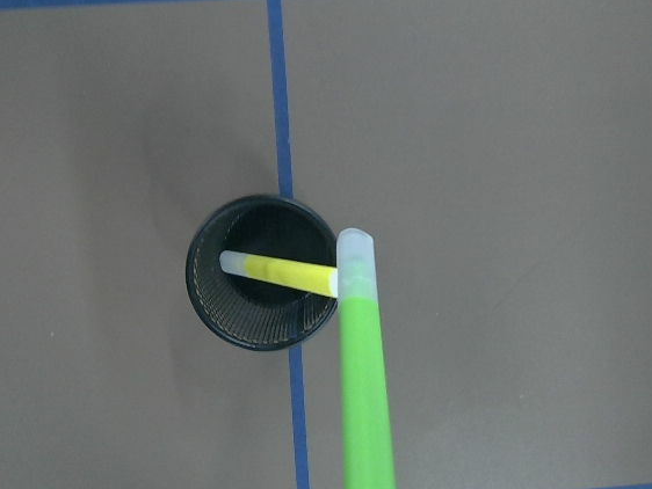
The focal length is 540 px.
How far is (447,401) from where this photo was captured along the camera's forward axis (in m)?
0.422

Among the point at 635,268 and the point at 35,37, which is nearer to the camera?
the point at 35,37

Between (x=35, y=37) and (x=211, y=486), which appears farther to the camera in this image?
(x=211, y=486)

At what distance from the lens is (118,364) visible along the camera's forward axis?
0.410m

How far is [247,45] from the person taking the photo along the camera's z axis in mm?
387

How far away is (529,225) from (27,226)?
0.373 m

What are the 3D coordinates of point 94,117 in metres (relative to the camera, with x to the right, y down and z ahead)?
(-0.165, -0.091, 0.390)

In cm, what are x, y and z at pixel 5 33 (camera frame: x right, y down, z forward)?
(-22.4, -14.8, 38.2)

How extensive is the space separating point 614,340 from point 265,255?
0.282 m

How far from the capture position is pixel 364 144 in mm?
398

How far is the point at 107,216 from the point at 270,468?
0.232 metres

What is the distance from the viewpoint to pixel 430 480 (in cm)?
42.9

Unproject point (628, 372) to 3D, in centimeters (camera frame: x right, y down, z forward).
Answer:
(24.2, 10.3, 42.4)

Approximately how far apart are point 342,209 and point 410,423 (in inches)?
7.02

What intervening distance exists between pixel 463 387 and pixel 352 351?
0.887 ft

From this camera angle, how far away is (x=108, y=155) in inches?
15.47

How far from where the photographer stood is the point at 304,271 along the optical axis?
31.2 cm

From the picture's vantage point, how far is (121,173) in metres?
0.395

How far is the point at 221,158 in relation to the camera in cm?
39.6

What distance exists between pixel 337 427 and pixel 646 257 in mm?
275
